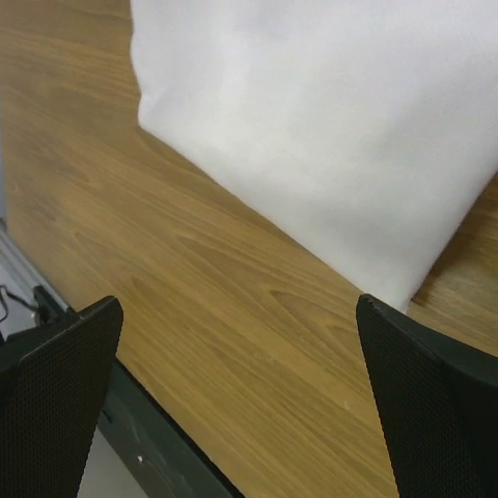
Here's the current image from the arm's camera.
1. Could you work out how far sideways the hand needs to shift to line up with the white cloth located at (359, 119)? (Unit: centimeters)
Right by 4.9cm
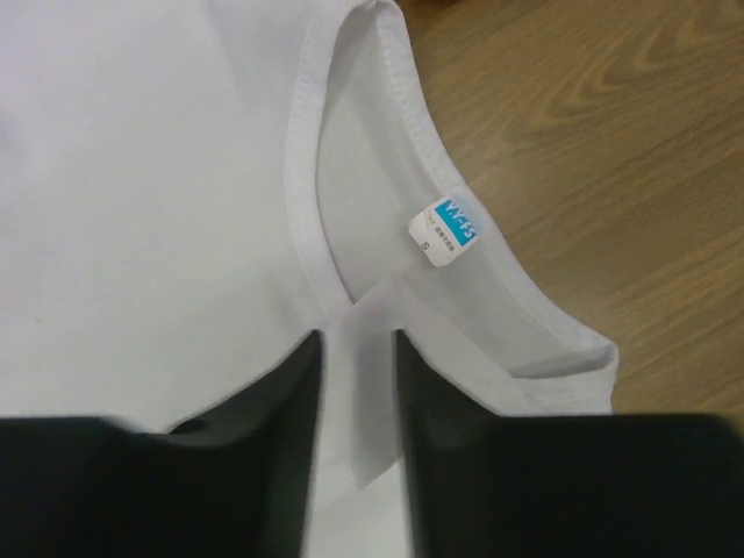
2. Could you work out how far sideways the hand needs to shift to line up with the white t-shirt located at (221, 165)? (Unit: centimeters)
Left by 6.3cm
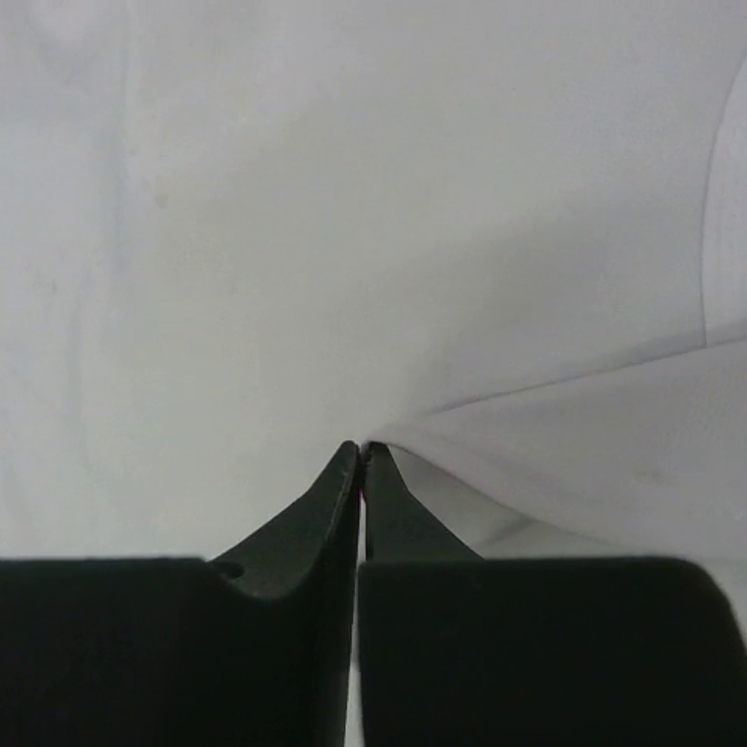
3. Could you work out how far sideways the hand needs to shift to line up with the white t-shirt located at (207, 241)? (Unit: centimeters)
Left by 4.9cm
